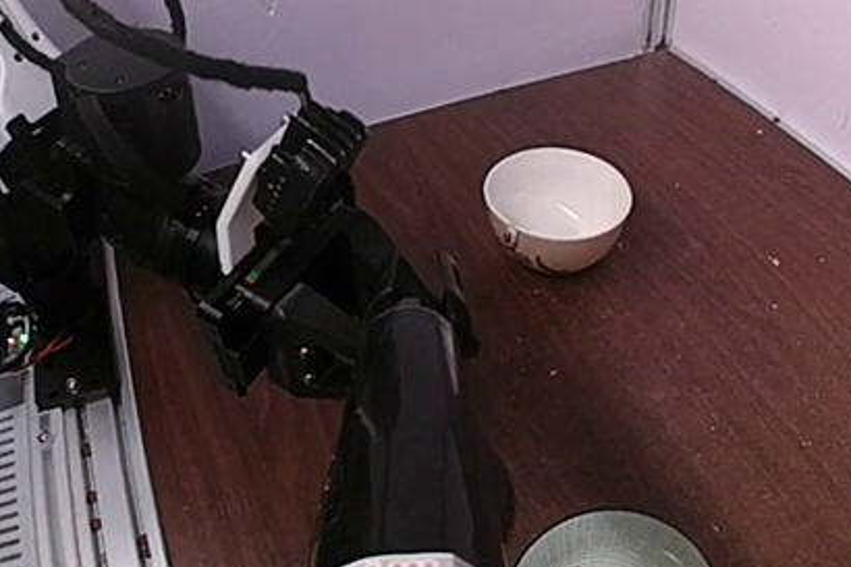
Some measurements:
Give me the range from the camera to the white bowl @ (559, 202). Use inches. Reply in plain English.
Roughly 22.9 inches from the viewpoint.

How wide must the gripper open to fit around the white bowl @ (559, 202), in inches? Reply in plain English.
Probably around 4.4 inches.

